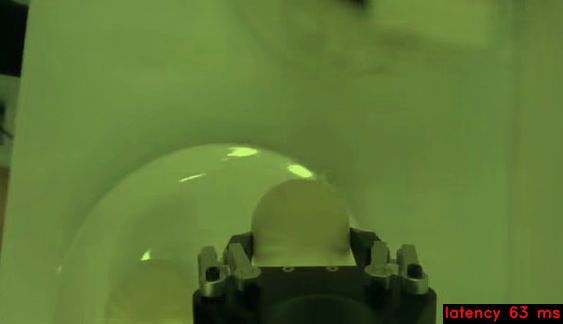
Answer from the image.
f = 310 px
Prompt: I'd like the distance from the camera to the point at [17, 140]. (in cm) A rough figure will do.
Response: 30 centimeters

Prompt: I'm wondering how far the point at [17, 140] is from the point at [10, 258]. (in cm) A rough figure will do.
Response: 11 centimeters

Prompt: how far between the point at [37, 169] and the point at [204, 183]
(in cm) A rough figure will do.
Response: 16 centimeters

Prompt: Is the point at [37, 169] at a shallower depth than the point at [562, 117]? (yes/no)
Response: yes

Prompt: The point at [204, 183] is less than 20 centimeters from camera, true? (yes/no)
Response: no

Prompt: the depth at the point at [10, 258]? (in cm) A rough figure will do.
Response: 30 centimeters

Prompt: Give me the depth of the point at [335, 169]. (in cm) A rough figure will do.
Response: 37 centimeters

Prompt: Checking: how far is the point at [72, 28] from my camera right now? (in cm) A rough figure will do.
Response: 32 centimeters

